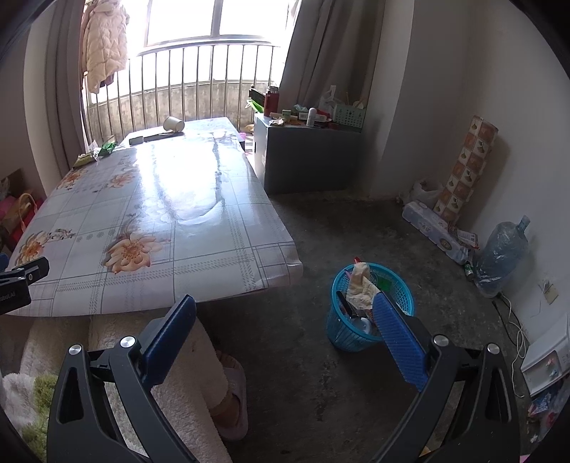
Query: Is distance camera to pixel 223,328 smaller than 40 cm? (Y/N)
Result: N
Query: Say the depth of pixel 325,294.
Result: 79.4 cm
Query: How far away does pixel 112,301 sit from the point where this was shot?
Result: 18.9 cm
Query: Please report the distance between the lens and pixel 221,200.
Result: 34.9 cm
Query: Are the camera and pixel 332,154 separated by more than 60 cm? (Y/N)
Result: Y
